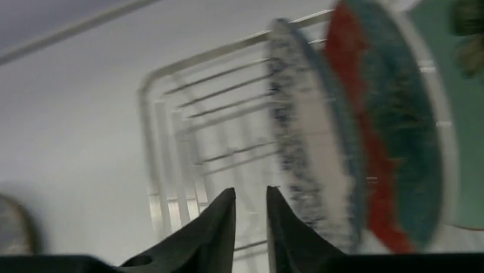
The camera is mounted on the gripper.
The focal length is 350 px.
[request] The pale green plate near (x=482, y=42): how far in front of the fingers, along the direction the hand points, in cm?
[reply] ~14.4 cm.
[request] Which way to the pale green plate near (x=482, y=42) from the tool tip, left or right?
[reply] Right.
